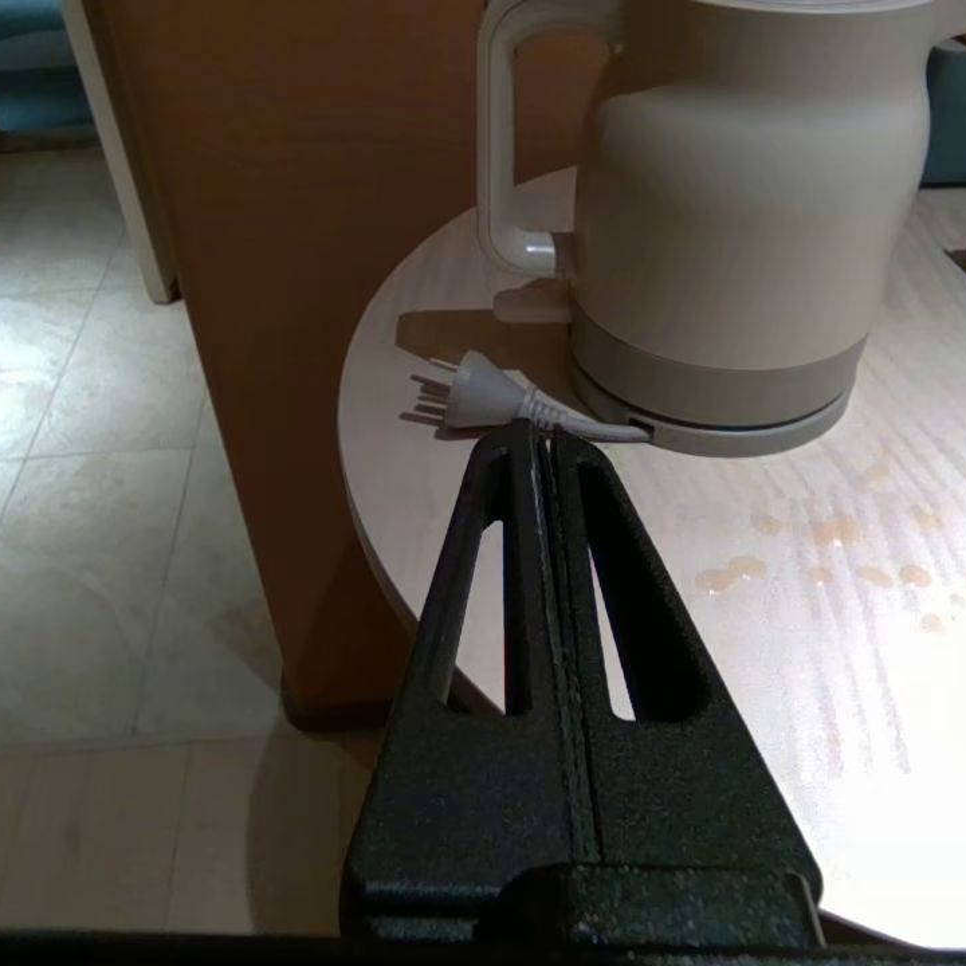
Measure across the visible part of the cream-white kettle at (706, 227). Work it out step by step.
True size ~ 18.2 cm
Opposite edges: (479, 227), (900, 227)
Size in the image = 900 - 479 = 421 px
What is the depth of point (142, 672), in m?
1.290
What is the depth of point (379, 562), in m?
0.387
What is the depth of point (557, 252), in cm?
42.3
